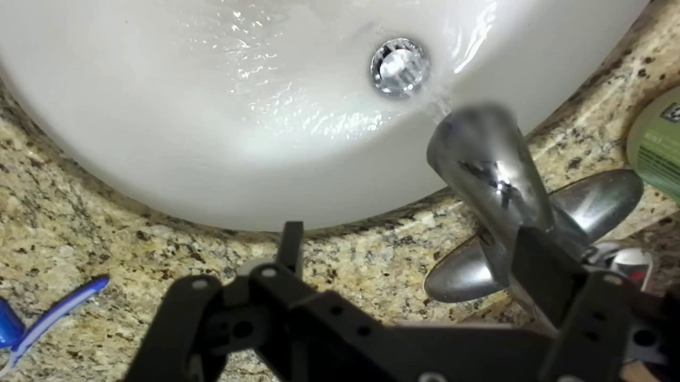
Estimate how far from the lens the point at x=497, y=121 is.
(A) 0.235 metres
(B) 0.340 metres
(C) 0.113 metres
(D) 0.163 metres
D

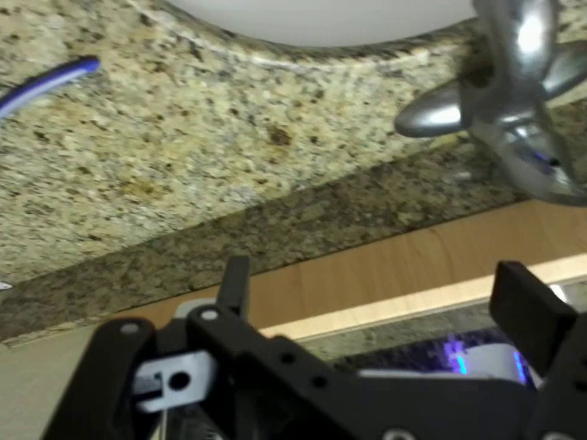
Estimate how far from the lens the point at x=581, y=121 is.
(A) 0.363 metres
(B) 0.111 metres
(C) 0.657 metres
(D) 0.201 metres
A

